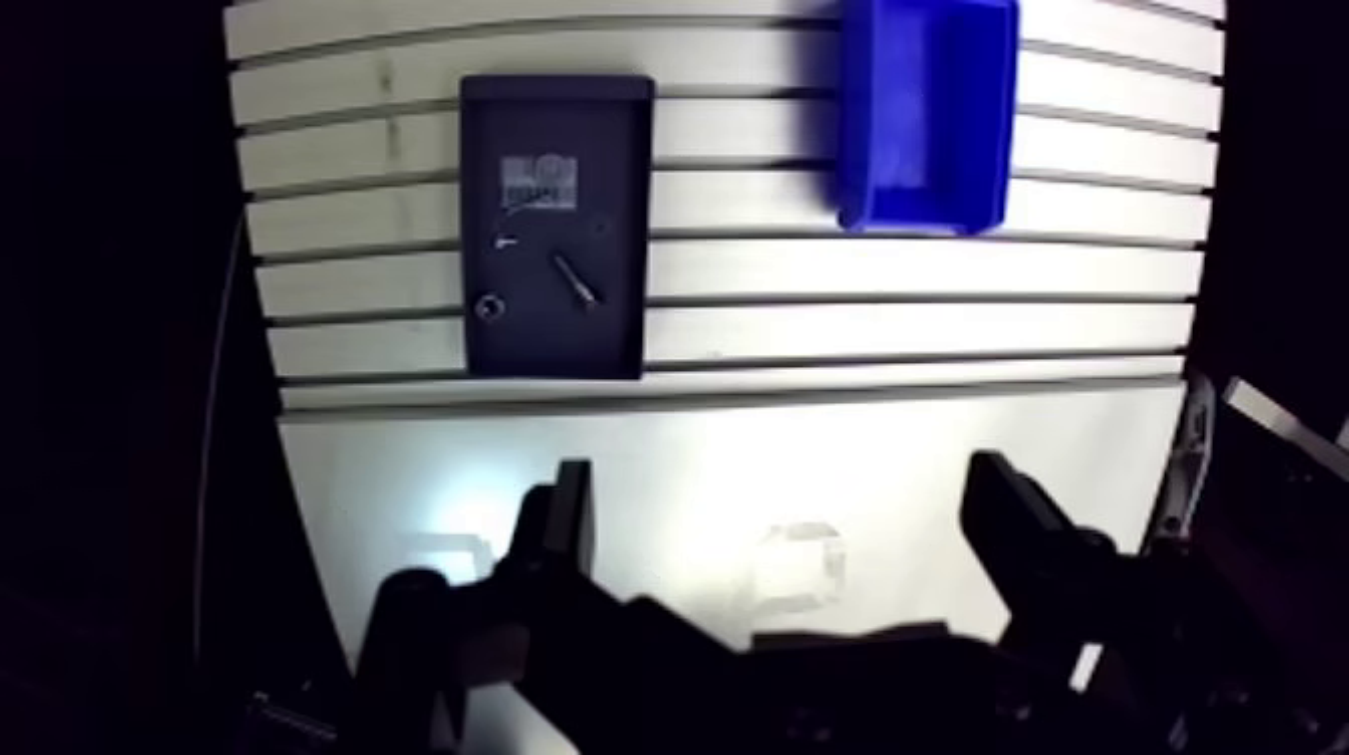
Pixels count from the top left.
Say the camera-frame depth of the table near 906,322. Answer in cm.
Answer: 56.6 centimeters
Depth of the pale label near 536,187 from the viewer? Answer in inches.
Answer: 20.1 inches
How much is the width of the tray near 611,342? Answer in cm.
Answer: 12.8 centimeters
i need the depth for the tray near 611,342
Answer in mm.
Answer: 556 millimeters
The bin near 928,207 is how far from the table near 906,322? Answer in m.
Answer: 0.096 meters
